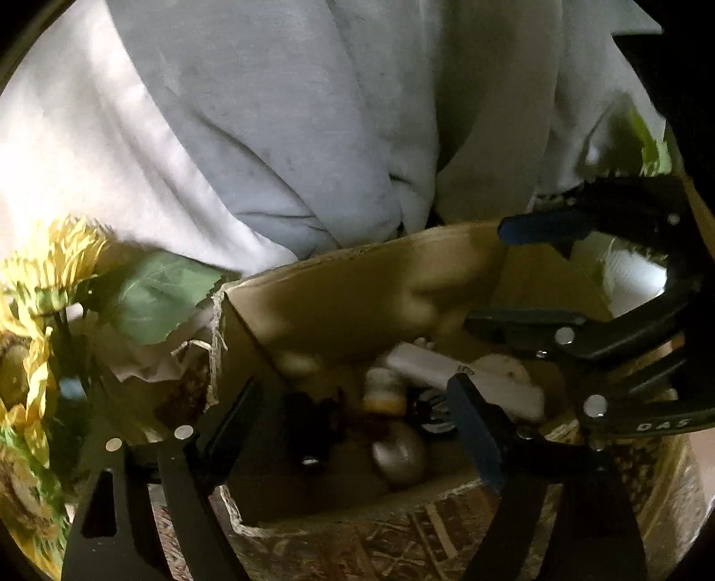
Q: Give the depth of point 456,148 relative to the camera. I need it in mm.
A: 196 mm
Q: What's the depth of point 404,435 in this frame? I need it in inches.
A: 7.8 in
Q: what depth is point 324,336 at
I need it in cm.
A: 22.8 cm
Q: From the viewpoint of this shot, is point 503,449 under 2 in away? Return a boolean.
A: False
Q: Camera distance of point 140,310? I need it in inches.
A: 5.7 in
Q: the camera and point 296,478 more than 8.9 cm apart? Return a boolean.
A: True
